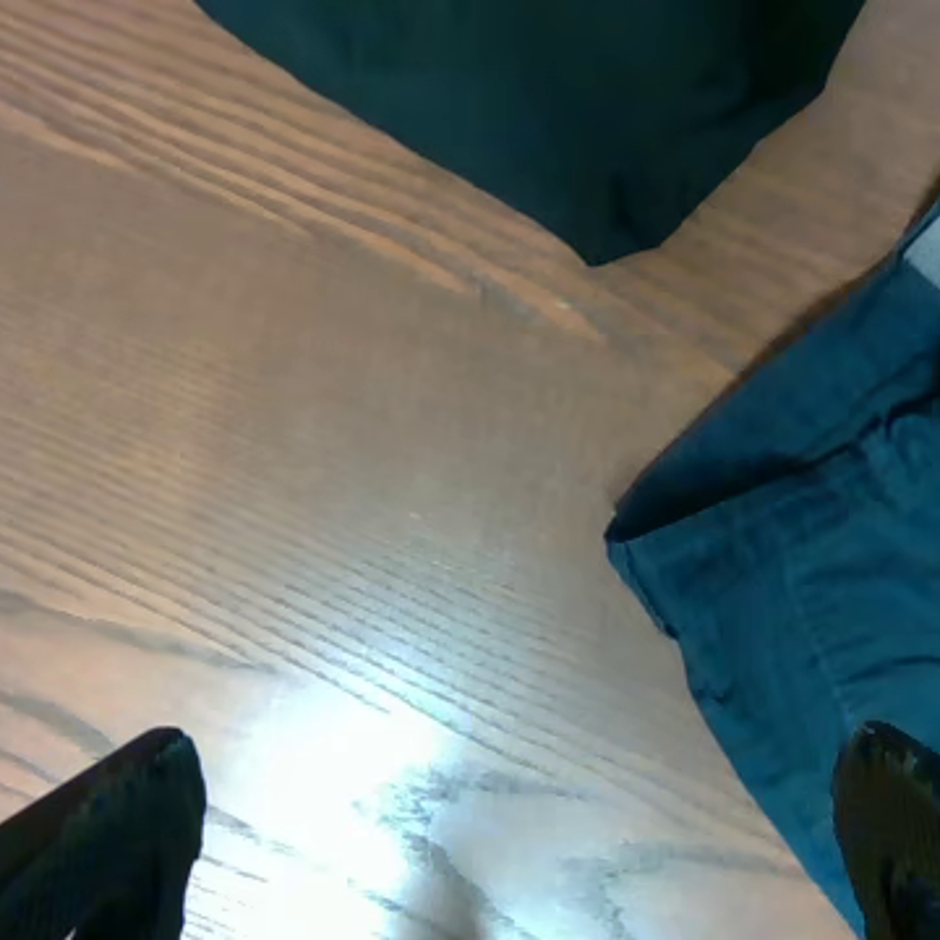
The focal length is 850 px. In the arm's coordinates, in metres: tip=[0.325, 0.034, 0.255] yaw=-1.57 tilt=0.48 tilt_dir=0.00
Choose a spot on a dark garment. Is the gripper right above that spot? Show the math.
Dark garment: at (594, 105)
Going straight down, the gripper lands at: (517, 568)
Gap right in the picture: about 0.029 m
Gap up in the picture: about 0.184 m
Picture right, in the arm's axes = (cos(yaw), sin(yaw)) = (cos(-1.57), sin(-1.57)) = (0.001, -1.000)
Picture up, in the arm's axes = (-sin(yaw), cos(yaw)) = (1.000, 0.001)
Move = gap right * picture right + gap up * picture up = 0.029 * (0.001, -1.000) + 0.184 * (1.000, 0.001) = (0.184, -0.029) m
Goal = tip + move = (0.325, 0.034) + (0.184, -0.029) = (0.509, 0.005) m
Distance to move = sqrt(0.184^2 + (-0.029)^2) = 0.186 m
Lined up (within 0.02 m)? 0.186 >= 0.02, so no
